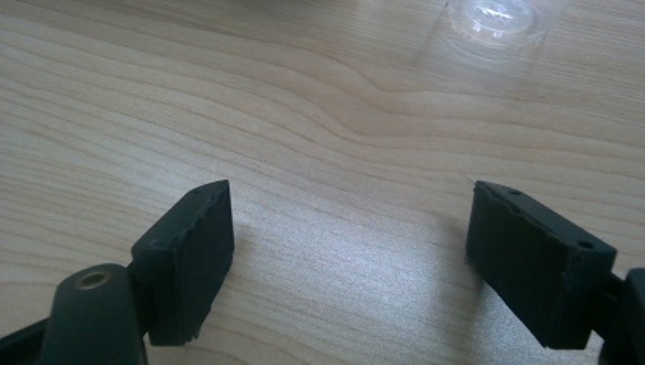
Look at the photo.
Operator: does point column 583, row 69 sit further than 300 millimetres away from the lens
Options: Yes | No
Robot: No
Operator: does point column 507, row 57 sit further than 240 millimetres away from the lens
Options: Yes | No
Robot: No
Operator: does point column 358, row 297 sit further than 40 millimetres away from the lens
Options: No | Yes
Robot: Yes
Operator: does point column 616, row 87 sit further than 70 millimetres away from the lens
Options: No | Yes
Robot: Yes
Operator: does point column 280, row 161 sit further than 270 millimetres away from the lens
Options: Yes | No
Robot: No
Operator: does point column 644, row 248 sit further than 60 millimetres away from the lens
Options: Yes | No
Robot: Yes
